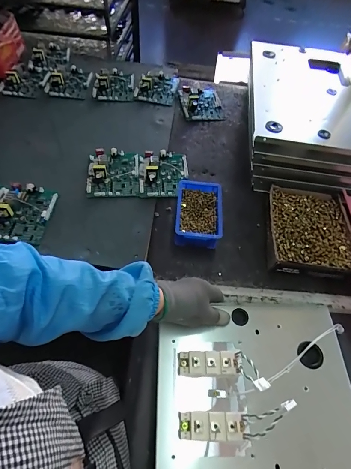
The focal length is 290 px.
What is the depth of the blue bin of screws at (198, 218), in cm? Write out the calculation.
Edges: (198, 181), (198, 246)
Physical size ≈ 14.5 cm
Size in the image = 246 - 181 = 65 px
Distance from the camera = focal length × physical size / size in the image = 290 × 14.5 / 65 = 64.7 cm
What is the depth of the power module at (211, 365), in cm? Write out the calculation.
Edges: (178, 364), (236, 363)
Physical size ≈ 8.9 cm
Size in the image = √((236 - 178)² + (364 - 363)²) = 58 px
Distance from the camera = focal length × physical size / size in the image = 290 × 8.9 / 58 = 44.5 cm
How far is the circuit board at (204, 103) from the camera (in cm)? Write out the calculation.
Edges: (179, 102), (221, 103)
Physical size ≈ 13.0 cm
Size in the image = √((221 - 179)² + (103 - 102)²) = 42 px
Distance from the camera = focal length × physical size / size in the image = 290 × 13.0 / 42 = 89.8 cm
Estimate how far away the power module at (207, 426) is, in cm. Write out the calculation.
Edges: (179, 427), (244, 427)
Physical size ≈ 9.1 cm
Size in the image = 244 - 179 = 65 px
Distance from the camera = focal length × physical size / size in the image = 290 × 9.1 / 65 = 40.6 cm
